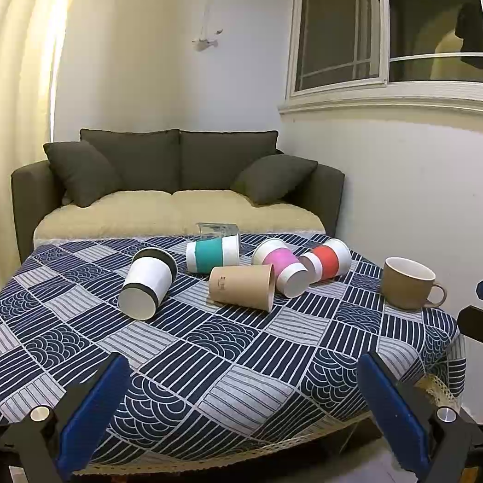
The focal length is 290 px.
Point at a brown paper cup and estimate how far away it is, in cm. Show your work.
Location: (244, 284)
Edges: (241, 265), (241, 305)
Size in pixels = 305 - 265 = 40 px
True size ≈ 5.6 cm
Depth = focal length × true size / size in pixels = 290 × 5.6 / 40 = 40.6 cm
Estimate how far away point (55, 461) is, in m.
0.051
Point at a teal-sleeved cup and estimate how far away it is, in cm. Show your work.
Location: (209, 253)
Edges: (186, 259), (238, 251)
Size in pixels = √((238 - 186)² + (259 - 251)²) = 53 px
True size ≈ 9.0 cm
Depth = focal length × true size / size in pixels = 290 × 9.0 / 53 = 49.2 cm
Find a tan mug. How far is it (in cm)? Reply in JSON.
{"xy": [408, 282], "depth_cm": 41.3}
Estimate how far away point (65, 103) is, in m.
1.159
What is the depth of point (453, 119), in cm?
57.4
